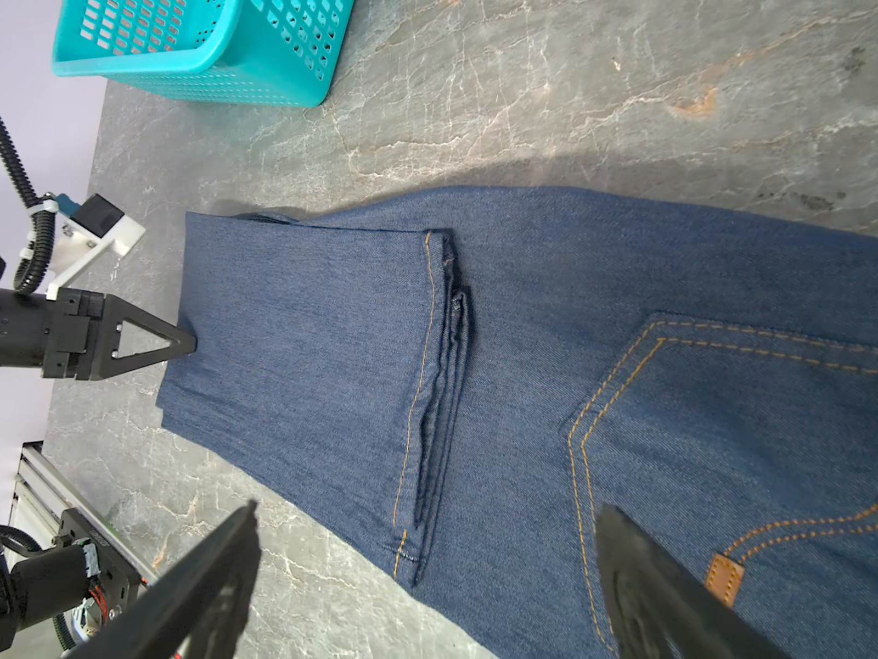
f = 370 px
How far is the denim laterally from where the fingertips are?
30 millimeters right
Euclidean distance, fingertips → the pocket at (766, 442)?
148 millimeters
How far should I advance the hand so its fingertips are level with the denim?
122 millimeters
